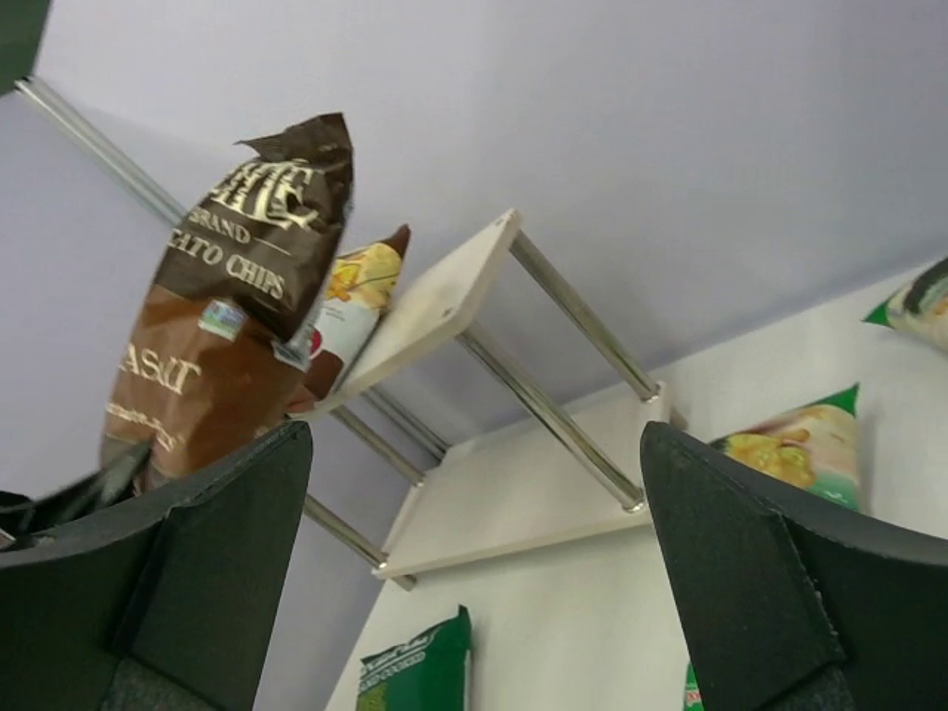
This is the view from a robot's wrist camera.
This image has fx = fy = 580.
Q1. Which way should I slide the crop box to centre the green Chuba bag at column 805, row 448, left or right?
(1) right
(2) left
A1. (1) right

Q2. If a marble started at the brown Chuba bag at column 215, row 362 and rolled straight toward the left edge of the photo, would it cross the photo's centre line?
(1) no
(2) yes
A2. (1) no

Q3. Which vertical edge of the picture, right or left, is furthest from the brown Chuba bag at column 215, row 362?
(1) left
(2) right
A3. (2) right

